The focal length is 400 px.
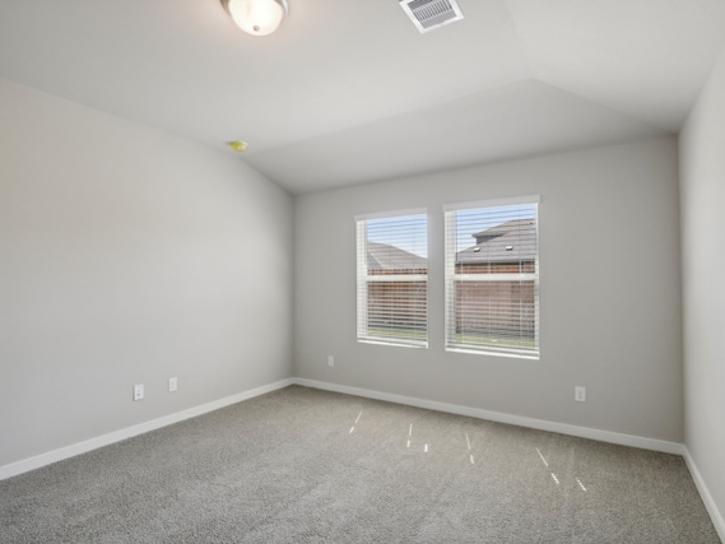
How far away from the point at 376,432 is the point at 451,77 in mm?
2752

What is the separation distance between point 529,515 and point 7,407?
3.26 m

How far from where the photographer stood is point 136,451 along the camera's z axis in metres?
2.95

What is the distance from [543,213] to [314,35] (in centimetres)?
232

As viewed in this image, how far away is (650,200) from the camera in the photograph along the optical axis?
2.94 m

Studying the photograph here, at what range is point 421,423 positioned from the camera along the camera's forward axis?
11.5 feet

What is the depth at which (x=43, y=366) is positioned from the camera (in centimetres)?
275

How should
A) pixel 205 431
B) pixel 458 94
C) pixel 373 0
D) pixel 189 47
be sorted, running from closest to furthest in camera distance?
pixel 373 0, pixel 189 47, pixel 458 94, pixel 205 431

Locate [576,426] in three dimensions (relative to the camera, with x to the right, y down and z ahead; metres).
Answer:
(1.74, 1.25, 3.19)

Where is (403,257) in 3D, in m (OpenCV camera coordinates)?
(0.44, -0.15, 4.24)

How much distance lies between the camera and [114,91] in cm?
279

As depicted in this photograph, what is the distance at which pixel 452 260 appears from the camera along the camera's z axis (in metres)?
3.89

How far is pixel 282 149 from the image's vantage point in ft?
12.8

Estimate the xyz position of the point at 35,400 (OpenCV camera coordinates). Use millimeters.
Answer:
(-2216, 873, 2697)

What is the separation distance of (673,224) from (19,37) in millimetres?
4319

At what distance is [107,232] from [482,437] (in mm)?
3383

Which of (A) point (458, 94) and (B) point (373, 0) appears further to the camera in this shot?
(A) point (458, 94)

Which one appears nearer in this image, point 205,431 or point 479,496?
point 479,496

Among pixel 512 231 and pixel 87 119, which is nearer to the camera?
pixel 87 119

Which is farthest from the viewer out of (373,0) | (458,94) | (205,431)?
(205,431)

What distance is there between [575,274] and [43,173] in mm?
4056

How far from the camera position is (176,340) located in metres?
3.61

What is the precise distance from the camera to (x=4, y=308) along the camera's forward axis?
8.44 ft
